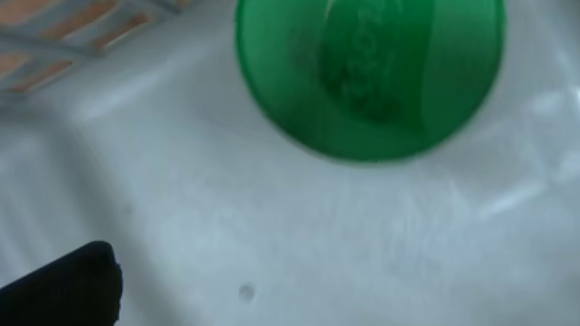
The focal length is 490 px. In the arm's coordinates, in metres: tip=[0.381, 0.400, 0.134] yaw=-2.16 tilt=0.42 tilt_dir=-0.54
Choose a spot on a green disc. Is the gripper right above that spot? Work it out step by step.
Green disc: pixel (369, 21)
Going straight down, the gripper lands at: (363, 170)
Offset right in the image ≈ 0.002 m
Offset up in the image ≈ 0.052 m
Image right, in the arm's axes = (cos(yaw), sin(yaw)) = (cos(-2.16), sin(-2.16)) = (-0.556, -0.831)
Image up, in the arm's axes = (-sin(yaw), cos(yaw)) = (0.831, -0.556)
Move = offset right · image right + offset up · image up = 0.002 · (-0.556, -0.831) + 0.052 · (0.831, -0.556) = (0.042, -0.031) m
Goal = tip + move = (0.381, 0.400) + (0.042, -0.031) = (0.423, 0.369) m
Distance to move = √(0.042² + (-0.031)²) = 0.052 m
Lined up (within 0.02 m)? 0.052 ≥ 0.02, so no
